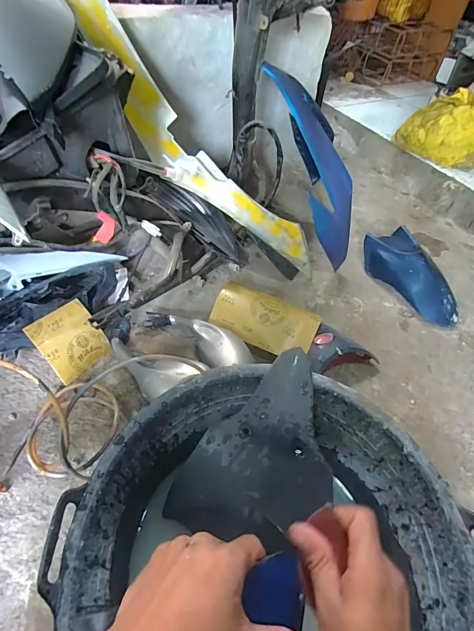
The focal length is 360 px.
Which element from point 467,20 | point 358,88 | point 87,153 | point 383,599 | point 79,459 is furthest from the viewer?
point 467,20

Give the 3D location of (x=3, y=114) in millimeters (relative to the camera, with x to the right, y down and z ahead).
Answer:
(-257, -221, 400)

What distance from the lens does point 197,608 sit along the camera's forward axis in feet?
0.764

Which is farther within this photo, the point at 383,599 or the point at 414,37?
the point at 414,37

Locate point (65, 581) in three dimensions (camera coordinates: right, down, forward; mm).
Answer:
(-184, 286, 390)

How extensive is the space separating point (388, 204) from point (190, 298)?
803 millimetres

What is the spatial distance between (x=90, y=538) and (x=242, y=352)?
412 mm

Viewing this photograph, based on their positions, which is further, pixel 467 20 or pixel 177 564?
pixel 467 20

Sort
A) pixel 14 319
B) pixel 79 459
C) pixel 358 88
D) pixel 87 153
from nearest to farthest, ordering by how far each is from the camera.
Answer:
1. pixel 87 153
2. pixel 79 459
3. pixel 14 319
4. pixel 358 88

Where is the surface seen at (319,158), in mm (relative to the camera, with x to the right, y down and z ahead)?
(189, -357, 825)

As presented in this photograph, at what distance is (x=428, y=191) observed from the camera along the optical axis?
1.249 m

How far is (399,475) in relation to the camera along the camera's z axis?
0.491 m

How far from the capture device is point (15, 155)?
0.455m

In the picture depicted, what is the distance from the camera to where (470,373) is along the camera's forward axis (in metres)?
0.823

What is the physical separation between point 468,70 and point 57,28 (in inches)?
82.46

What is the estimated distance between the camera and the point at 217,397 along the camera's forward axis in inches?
22.08

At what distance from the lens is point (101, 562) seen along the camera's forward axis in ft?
1.426

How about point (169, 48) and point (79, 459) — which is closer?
point (79, 459)

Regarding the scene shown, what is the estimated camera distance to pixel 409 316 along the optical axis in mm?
920

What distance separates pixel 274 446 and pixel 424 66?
2.146 m

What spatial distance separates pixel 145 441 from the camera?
507mm

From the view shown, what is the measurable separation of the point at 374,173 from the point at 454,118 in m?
0.298

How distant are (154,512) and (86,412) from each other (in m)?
0.251
